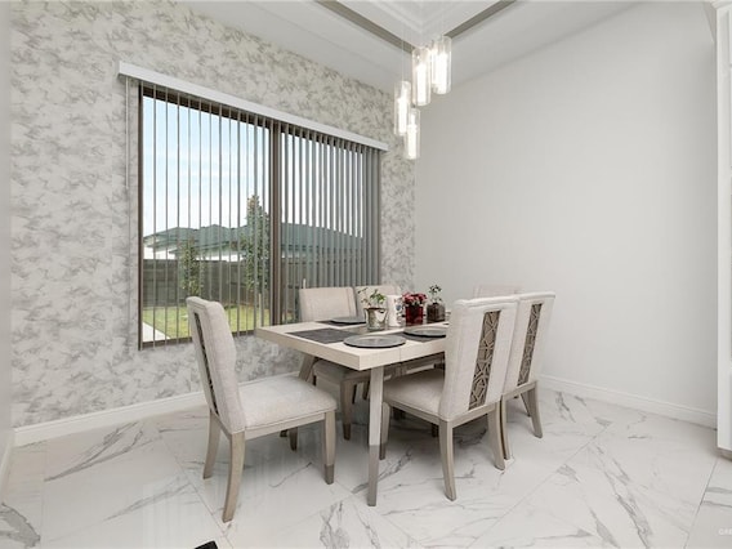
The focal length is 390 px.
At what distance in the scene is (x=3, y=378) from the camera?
2.11 metres

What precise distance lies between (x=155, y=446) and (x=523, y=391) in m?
2.26

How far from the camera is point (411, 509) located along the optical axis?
1.73m

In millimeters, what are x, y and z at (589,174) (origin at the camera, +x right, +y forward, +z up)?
(1869, 3150, 834)

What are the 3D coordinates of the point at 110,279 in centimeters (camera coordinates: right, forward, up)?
(-175, 271, -3)

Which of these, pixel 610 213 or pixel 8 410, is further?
pixel 610 213

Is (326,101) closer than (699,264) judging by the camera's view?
No

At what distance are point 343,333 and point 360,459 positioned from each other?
72 cm

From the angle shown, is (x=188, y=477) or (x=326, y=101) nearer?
(x=188, y=477)

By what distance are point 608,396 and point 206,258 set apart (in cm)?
340

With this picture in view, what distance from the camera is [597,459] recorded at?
2.14 metres

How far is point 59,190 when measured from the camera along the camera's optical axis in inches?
99.5

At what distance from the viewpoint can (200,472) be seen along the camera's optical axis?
2080 millimetres

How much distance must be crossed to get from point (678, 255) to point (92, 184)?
161 inches

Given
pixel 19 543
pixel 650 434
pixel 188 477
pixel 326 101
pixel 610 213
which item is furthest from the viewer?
pixel 326 101

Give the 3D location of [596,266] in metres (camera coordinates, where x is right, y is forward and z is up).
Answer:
(1.90, 3.12, 0.07)

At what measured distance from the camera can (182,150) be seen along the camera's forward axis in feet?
9.82

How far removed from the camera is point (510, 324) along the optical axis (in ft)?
6.33

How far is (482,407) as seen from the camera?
194cm

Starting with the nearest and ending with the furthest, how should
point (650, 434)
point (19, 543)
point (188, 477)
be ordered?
1. point (19, 543)
2. point (188, 477)
3. point (650, 434)

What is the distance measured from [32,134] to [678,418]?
467 centimetres

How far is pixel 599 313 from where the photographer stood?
10.2 feet

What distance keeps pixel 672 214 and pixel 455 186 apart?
6.65 ft
